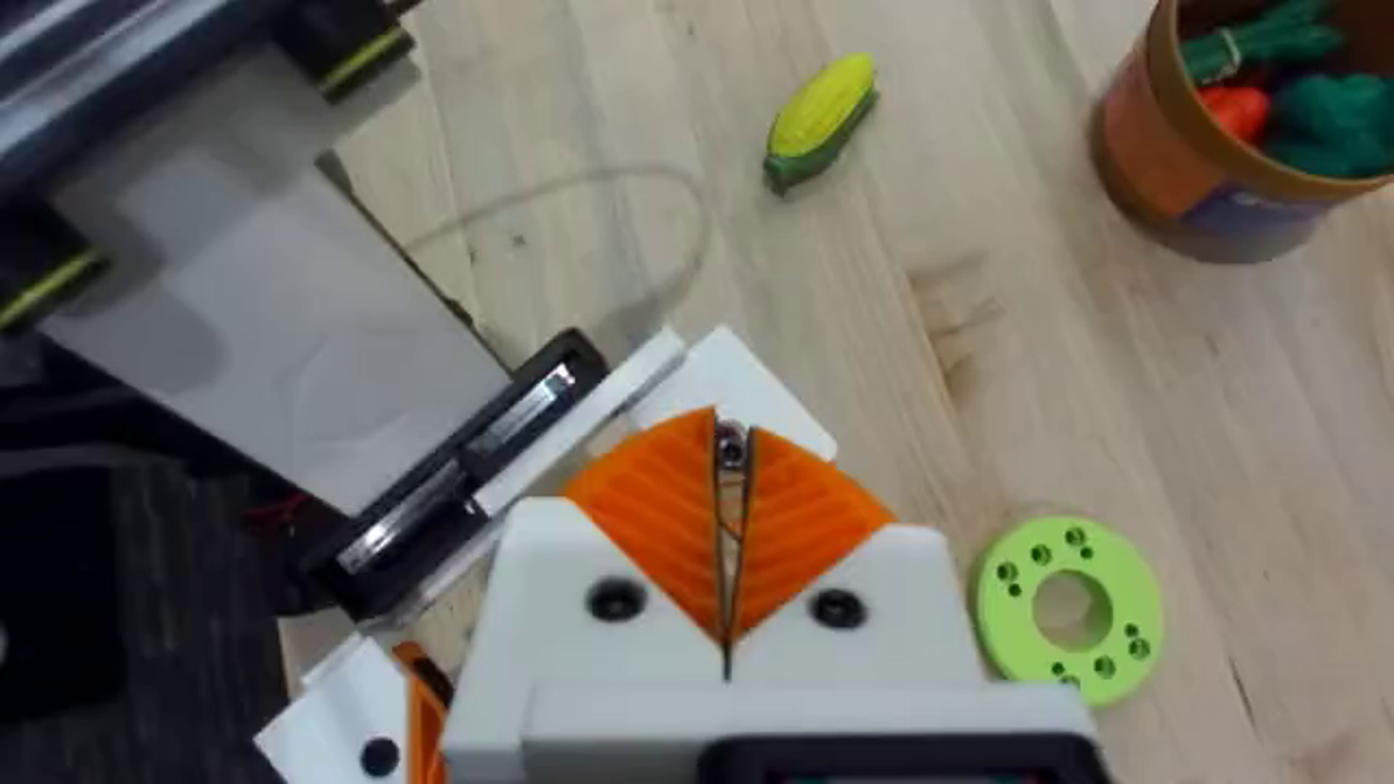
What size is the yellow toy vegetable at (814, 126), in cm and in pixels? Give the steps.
Real span: about 8.8 cm
Opposite edges: (771, 189), (864, 54)
Span in the image = sqrt((864 - 771)^2 + (189 - 54)^2) = 164 px
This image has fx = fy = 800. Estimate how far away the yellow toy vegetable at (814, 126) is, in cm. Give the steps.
Distance = focal length * real span / span in the image = 800 * 8.8 / 164 = 42.9 cm
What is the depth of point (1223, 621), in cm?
39.9
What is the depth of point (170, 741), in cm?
119.6
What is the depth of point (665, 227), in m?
0.440
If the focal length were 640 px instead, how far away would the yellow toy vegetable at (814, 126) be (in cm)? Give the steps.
Distance = focal length * real span / span in the image = 640 * 8.8 / 164 = 34.3 cm
